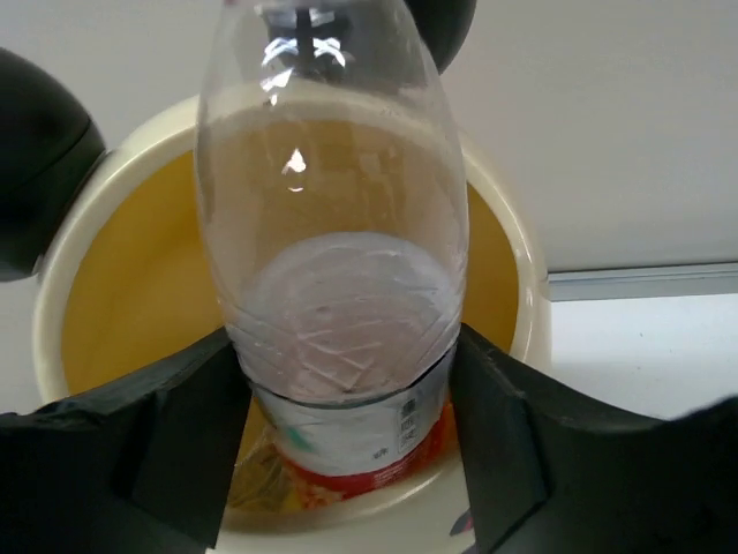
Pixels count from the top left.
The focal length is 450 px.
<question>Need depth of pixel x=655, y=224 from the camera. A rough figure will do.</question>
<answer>Its depth is about 44 cm.</answer>
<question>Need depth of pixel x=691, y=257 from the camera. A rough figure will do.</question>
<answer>Its depth is about 46 cm.</answer>
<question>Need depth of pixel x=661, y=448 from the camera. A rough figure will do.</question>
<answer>Its depth is about 4 cm.</answer>
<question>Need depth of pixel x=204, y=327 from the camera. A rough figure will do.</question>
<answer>Its depth is about 18 cm.</answer>
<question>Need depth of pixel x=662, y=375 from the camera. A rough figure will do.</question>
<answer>Its depth is about 39 cm.</answer>
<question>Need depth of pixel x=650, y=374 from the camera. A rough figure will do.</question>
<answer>Its depth is about 39 cm.</answer>
